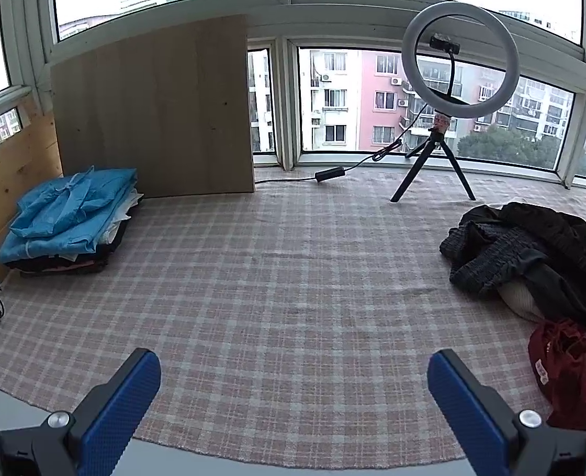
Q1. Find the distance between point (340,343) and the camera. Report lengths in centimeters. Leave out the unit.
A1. 38.9

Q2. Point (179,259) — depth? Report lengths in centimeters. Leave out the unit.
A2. 53.4

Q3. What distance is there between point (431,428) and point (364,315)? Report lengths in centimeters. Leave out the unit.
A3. 18.0

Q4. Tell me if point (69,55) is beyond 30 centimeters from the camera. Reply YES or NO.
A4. YES

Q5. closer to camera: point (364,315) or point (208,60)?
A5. point (364,315)

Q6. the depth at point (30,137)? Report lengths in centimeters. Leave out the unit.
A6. 61.1

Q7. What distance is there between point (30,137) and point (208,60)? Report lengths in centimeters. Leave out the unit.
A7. 52.2

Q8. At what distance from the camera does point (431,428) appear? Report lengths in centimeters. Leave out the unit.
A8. 28.5

